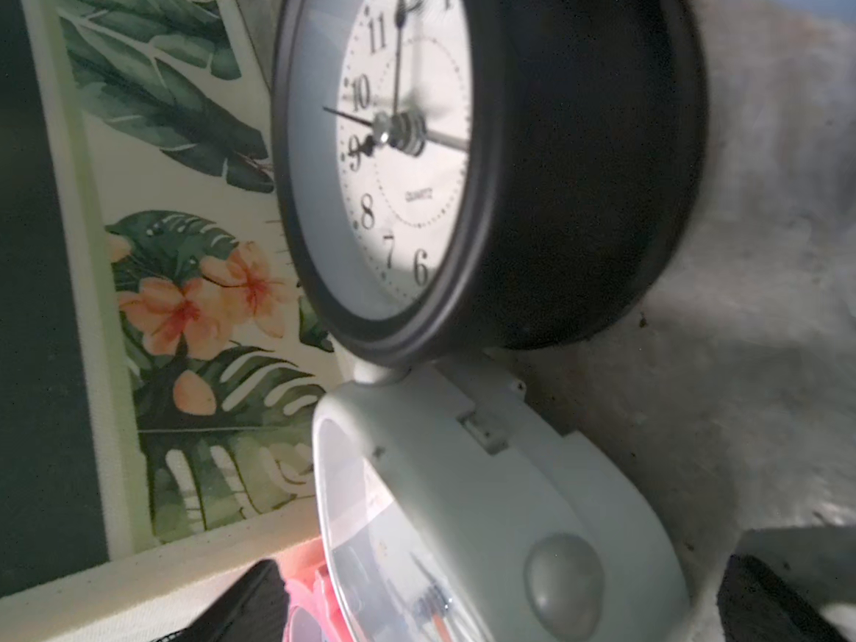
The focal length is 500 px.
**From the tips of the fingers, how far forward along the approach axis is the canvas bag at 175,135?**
around 0.140 metres

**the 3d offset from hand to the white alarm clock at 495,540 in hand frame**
left 0.001 metres, up 0.019 metres, back 0.005 metres

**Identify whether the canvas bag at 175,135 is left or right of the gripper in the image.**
left

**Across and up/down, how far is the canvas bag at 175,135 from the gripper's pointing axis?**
left 0.129 metres, up 0.057 metres

